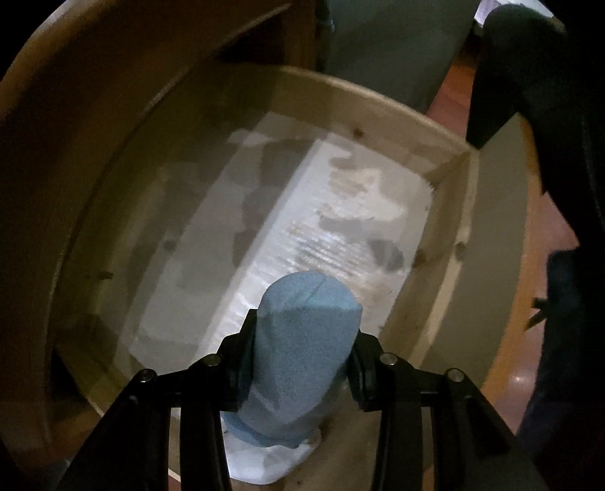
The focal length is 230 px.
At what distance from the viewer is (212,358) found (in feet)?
0.24

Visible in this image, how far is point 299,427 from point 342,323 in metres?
0.06

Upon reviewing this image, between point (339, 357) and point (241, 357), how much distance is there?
3.9cm

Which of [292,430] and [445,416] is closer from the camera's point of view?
[445,416]

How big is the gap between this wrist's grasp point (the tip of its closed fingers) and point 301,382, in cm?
4.9

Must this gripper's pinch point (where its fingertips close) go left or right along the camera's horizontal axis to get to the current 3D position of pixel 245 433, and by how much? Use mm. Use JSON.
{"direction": "left", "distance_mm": 30}

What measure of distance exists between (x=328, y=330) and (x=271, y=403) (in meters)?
0.04

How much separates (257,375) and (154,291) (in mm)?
188

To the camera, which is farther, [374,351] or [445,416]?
[374,351]

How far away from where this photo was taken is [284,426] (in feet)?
0.29

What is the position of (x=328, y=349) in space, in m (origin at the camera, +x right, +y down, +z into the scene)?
(0.011, 0.037, 0.088)

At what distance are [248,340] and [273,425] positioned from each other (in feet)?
0.15

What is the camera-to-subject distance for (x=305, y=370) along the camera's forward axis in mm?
85

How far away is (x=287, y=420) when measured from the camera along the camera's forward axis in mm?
86

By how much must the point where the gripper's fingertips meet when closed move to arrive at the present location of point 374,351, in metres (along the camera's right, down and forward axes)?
(0.029, 0.003, -0.046)

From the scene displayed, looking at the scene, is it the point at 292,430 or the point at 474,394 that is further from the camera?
the point at 292,430

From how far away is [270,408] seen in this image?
3.32 inches

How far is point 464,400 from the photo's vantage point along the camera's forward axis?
4.9cm

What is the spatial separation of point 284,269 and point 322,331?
133 mm

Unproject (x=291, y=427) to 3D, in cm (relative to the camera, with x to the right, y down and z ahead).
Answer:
(-0.5, 8.0, 8.8)

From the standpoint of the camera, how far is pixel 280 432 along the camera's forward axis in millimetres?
89

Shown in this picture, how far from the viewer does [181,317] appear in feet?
0.68

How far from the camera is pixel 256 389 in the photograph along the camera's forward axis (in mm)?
87

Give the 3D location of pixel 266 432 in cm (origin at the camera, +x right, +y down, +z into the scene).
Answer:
(-1.8, 8.7, 9.1)
